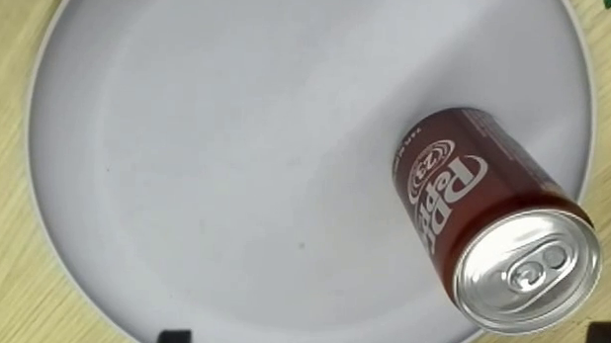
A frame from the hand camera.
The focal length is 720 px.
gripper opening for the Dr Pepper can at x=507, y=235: 0.053 m
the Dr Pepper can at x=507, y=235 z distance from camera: 0.252 m
